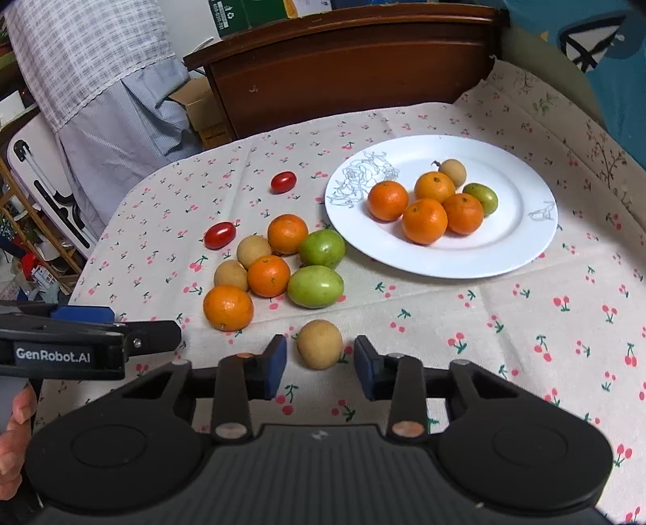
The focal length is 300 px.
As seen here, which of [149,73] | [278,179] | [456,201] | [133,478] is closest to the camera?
[133,478]

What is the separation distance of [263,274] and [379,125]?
0.279 m

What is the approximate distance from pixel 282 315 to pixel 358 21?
387mm

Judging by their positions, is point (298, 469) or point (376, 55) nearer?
point (298, 469)

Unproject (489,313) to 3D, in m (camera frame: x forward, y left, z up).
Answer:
(0.164, -0.105, -0.027)

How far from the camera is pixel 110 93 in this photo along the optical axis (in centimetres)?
44.4

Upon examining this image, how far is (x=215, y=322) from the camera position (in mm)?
187

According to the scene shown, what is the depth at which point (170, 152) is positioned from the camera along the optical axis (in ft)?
1.996

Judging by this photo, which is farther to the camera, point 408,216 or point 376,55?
point 376,55

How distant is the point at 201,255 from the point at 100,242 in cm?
21.4

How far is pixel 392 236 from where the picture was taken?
215 mm

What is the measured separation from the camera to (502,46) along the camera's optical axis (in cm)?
28.8

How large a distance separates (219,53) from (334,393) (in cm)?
46.9

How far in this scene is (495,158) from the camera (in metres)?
0.255

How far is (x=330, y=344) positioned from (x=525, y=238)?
0.525ft

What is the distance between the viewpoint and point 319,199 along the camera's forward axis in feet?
0.917

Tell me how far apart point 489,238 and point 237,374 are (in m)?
0.200

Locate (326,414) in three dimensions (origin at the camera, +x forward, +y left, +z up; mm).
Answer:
(149, -4, -77)

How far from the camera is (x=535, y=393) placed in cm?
12.2

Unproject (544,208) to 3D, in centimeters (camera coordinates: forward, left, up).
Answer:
(19.3, -18.6, 5.1)

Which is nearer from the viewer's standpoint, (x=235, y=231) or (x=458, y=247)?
(x=458, y=247)

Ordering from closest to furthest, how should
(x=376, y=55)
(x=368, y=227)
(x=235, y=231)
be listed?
(x=368, y=227) < (x=235, y=231) < (x=376, y=55)

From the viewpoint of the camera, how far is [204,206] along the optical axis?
322mm
